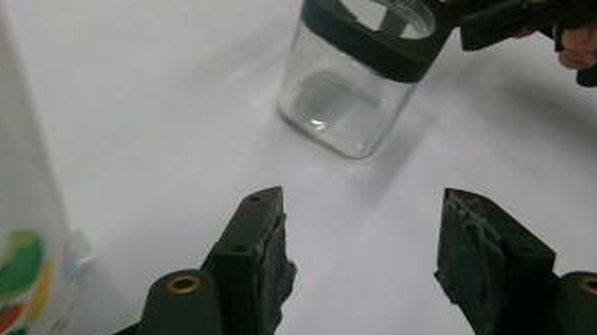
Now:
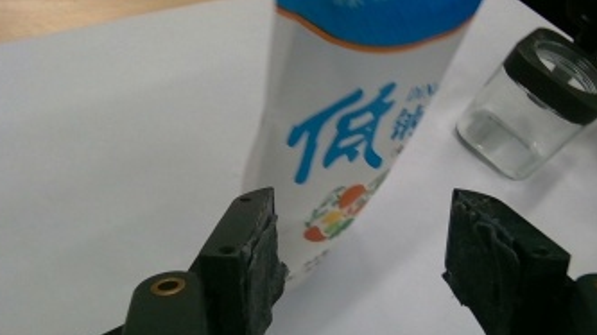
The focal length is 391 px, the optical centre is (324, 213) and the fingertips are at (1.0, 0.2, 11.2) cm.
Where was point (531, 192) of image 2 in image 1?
[382, 170]
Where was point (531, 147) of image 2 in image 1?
[381, 109]
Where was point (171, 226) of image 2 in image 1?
out of view
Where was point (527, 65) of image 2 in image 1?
[329, 15]
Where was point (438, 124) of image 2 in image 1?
[255, 103]
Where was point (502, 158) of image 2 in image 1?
[343, 133]
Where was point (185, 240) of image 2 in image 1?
out of view
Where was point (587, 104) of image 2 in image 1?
[408, 57]
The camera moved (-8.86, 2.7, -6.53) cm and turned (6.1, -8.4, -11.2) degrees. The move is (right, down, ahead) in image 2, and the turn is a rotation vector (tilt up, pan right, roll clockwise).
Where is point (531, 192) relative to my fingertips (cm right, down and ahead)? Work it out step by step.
Match in image 1: (382, 170)
Lens distortion: small
Corrected for the turn = (382, 170) rotated by (-6.1, 8.4, 11.2) degrees = (445, 229)
Shift in x = 445 − 531 = -86 px
Pixels from centre = 445 − 324 = 121 px
Depth = (focal length × move right − pixels from centre × move ahead) ÷ shift = (391 × (-8.86) − 121 × (-6.53)) ÷ (-86) = (-3464.26 − (-790.13)) ÷ (-86) = -2674.13 ÷ (-86) = 31.1 cm
Right of the camera = (x − centre x) × depth ÷ focal length = (531 − 324) × 31.1 ÷ 391 = 16.5 cm
Down from the camera = (y − centre y) × depth ÷ focal length = (192 − 213) × 31.1 ÷ 391 = -1.7 cm
From the fingertips = (right, down, depth) − fingertips = (16.5, -1.7, 31.1) − (1.0, 0.2, 11.2) = (15.5, -1.9, 19.9) cm
Would closing now pinch that exact spot? no
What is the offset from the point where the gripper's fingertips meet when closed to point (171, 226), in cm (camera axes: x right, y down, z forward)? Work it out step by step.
Match in image 1: out of view, so can't triangulate
Estimated depth ≈ 20.6 cm
Right of the camera = (x − centre x) × depth ÷ focal length = (171 − 324) × 20.6 ÷ 391 = -8.1 cm
Down from the camera = (y − centre y) × depth ÷ focal length = (226 − 213) × 20.6 ÷ 391 = 0.7 cm
From the fingertips = (right, down, depth) − fingertips = (-8.1, 0.7, 20.6) − (1.0, 0.2, 11.2) = (-9.1, 0.5, 9.4) cm
Would closing now pinch that exact spot? no
